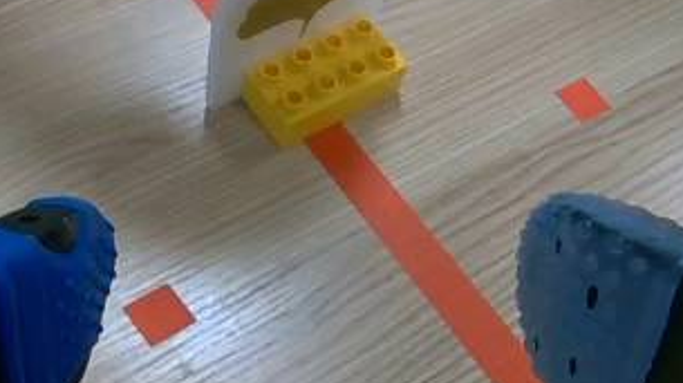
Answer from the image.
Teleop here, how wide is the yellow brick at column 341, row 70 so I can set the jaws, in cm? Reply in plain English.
The yellow brick at column 341, row 70 is roughly 3.7cm across.
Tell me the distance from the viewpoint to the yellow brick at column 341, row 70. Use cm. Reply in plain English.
Measured from the camera, the yellow brick at column 341, row 70 is 37.4cm away.
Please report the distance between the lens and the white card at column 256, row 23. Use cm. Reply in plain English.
Relative to the camera, the white card at column 256, row 23 sits at a depth of 34.8cm.
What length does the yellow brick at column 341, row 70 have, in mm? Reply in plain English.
The longest visible dimension of the yellow brick at column 341, row 70 is 67mm.
